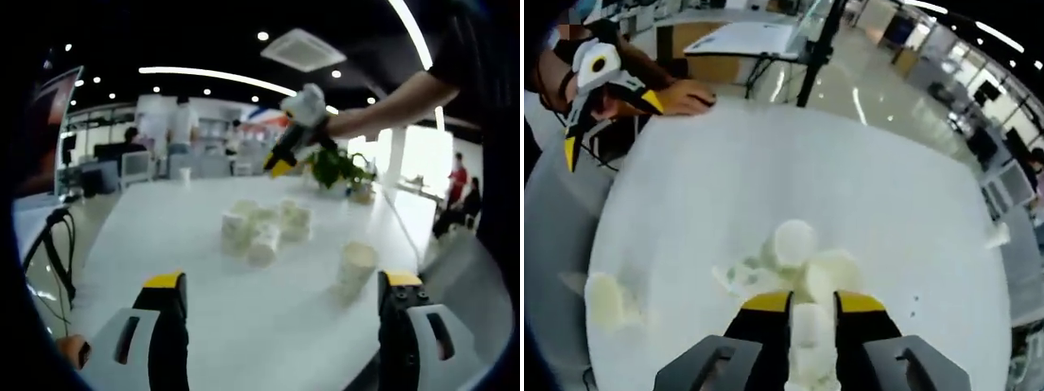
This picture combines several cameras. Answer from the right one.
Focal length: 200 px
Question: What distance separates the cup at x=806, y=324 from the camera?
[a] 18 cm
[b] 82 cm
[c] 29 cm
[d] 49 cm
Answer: a

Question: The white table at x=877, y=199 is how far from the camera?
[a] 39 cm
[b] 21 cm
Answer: a

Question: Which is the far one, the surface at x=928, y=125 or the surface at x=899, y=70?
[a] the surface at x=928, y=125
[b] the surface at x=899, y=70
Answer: b

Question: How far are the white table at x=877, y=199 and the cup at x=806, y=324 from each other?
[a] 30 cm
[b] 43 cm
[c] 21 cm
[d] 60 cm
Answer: a

